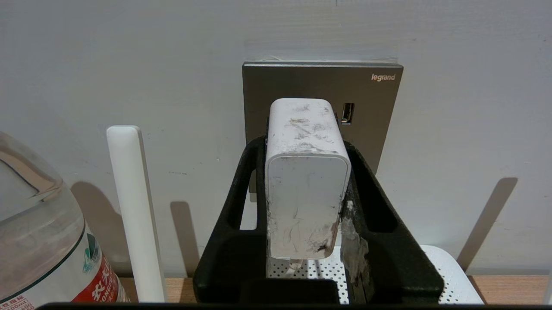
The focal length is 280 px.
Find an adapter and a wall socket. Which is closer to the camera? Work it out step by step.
Adapter: pixel (306, 189), depth ≈ 10.5 cm
Wall socket: pixel (321, 85), depth ≈ 14.9 cm
Comparison: 10.5 < 14.9
Answer: adapter
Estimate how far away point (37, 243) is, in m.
0.12
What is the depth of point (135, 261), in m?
0.14
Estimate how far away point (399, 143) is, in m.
0.18
